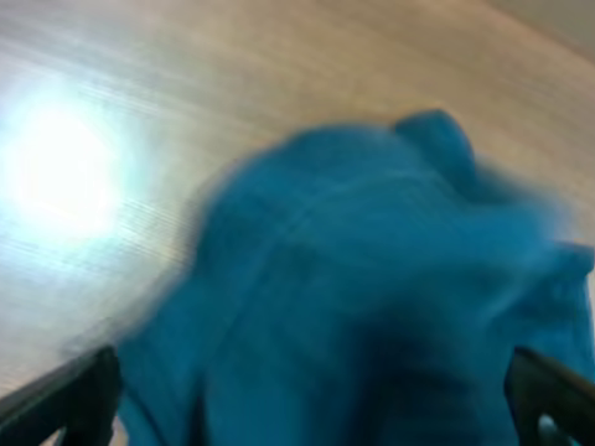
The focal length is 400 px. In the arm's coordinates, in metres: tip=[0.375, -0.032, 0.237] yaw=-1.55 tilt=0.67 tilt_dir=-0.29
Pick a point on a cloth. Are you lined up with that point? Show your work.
Cloth: at (383, 270)
Spot straight below the gripper: (243, 314)
Offset right in the image ≈ 0.124 m
Offset up in the image ≈ 0.038 m
Image right, in the arm's axes = (cos(yaw), sin(yaw)) = (cos(-1.55), sin(-1.55)) = (0.021, -1.000)
Image up, in the arm's axes = (-sin(yaw), cos(yaw)) = (1.000, 0.021)
Move = offset right * image right + offset up * image up = 0.124 * (0.021, -1.000) + 0.038 * (1.000, 0.021) = (0.041, -0.123) m
Goal = tip + move = (0.375, -0.032) + (0.041, -0.123) = (0.416, -0.155) m
Distance to move = sqrt(0.041^2 + (-0.123)^2) = 0.130 m
Lined up (within 0.02 m)? 0.130 >= 0.02, so no
